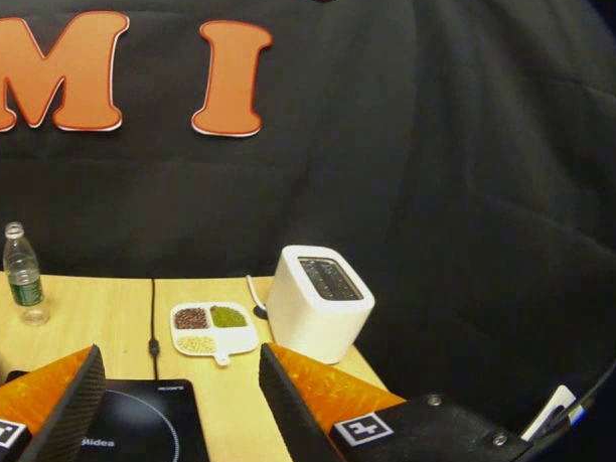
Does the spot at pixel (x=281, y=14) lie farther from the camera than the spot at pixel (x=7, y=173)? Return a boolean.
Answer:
True
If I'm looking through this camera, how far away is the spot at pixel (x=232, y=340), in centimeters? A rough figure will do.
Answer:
54
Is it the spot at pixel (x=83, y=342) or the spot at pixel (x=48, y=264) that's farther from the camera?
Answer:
spot at pixel (x=48, y=264)
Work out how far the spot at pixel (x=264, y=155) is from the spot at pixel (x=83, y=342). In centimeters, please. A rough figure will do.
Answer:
55
